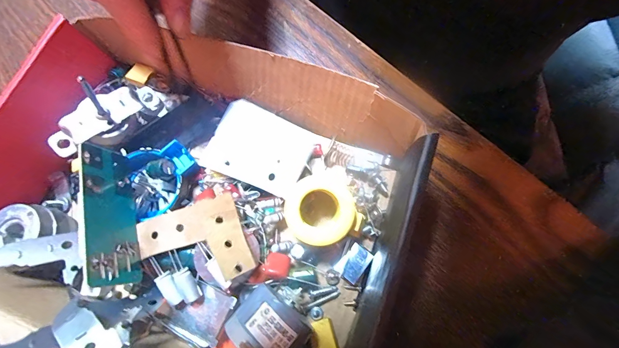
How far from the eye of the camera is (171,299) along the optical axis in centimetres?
14.6

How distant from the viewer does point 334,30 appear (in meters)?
0.20

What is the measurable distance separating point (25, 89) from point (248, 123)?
0.11m

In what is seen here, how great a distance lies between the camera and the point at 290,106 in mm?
173

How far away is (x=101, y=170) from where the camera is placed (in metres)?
0.15

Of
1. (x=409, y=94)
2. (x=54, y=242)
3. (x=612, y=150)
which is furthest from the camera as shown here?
(x=612, y=150)

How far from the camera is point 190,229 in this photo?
14.8 centimetres

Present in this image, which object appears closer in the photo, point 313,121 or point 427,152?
point 427,152

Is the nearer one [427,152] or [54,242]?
[427,152]

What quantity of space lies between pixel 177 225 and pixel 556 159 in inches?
21.16

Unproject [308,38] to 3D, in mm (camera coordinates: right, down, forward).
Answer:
(-1, -90, 202)

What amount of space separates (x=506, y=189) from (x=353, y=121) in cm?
9.5

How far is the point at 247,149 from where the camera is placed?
0.17 m

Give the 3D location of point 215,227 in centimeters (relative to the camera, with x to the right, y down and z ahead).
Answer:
(-4.5, 2.6, 14.6)

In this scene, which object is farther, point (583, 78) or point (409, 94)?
point (583, 78)

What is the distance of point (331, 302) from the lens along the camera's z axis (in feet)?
0.51

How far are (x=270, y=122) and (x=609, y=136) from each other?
50.8 centimetres

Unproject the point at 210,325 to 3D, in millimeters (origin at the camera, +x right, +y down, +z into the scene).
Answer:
(-47, 72, 144)

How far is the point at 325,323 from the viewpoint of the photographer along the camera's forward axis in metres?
0.15

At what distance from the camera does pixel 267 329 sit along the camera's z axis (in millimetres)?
123

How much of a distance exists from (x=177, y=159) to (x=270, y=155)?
5.5cm

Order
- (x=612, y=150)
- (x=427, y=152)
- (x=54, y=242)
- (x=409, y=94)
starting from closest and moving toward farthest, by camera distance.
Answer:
(x=427, y=152) < (x=54, y=242) < (x=409, y=94) < (x=612, y=150)

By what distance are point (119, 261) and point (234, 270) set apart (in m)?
0.05
